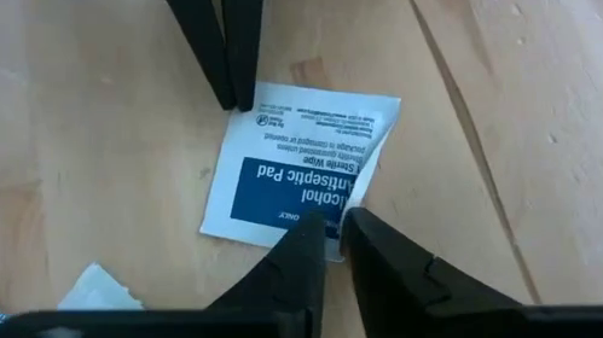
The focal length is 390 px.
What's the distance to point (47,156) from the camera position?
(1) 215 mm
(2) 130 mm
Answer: 2
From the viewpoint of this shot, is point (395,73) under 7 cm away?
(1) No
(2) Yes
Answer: 1
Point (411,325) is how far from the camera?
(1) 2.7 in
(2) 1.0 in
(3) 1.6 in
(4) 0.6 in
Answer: 1
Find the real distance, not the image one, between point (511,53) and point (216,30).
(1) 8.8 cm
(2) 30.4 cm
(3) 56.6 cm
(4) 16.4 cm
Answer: 1
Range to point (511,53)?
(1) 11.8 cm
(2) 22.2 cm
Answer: 1
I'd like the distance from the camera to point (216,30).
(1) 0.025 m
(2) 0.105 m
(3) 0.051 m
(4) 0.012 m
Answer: 2
